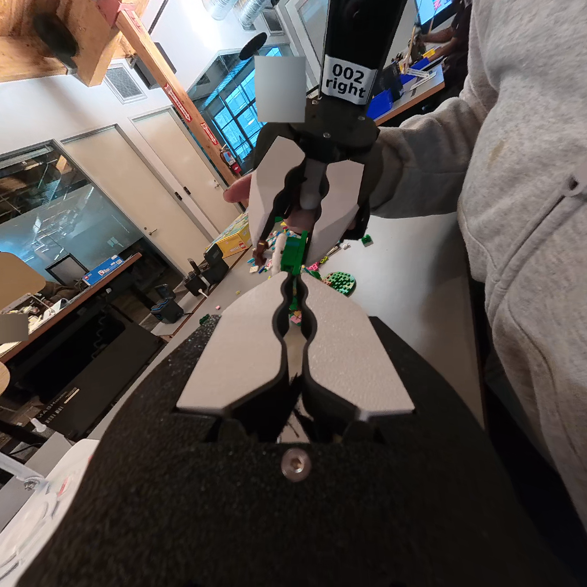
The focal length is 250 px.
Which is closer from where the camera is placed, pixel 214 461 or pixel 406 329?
pixel 214 461

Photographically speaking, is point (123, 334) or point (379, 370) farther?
point (123, 334)

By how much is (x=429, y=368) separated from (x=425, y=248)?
30.1 cm

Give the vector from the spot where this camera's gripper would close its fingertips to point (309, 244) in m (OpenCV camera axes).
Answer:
(0.009, -0.020, 0.006)

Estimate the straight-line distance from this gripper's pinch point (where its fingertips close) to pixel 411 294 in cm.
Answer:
19.3

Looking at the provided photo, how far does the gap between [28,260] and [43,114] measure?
191.2cm

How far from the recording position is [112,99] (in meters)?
3.800

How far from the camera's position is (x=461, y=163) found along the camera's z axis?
0.264 meters

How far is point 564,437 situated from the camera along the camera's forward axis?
0.112 meters

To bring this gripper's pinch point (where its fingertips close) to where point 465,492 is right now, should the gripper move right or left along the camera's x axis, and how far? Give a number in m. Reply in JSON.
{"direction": "right", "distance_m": 0.034}

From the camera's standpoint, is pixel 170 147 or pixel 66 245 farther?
pixel 170 147

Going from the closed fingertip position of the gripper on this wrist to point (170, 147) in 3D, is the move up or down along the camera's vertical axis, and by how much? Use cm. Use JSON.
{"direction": "up", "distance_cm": 265.6}

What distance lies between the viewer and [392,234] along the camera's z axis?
15.77 inches

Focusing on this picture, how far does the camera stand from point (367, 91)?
18.9 cm

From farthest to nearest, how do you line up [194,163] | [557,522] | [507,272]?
[194,163], [557,522], [507,272]

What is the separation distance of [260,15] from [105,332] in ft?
21.333

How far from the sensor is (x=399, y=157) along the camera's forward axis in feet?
0.865

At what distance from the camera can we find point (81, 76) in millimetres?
3481

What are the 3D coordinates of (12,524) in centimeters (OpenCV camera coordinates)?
(-40.2, 33.0, 35.2)

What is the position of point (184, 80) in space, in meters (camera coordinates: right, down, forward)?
(-1.903, -3.729, 4.313)

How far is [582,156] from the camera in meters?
0.095

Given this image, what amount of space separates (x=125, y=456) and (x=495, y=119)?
24.7cm

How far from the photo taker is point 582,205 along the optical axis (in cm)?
9.0

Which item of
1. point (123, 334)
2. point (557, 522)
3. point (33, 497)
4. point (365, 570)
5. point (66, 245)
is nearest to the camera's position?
point (365, 570)

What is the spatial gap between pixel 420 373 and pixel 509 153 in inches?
5.85

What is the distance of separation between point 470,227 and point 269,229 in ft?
0.494

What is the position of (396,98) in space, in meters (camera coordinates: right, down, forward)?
(0.740, -1.400, 1.772)
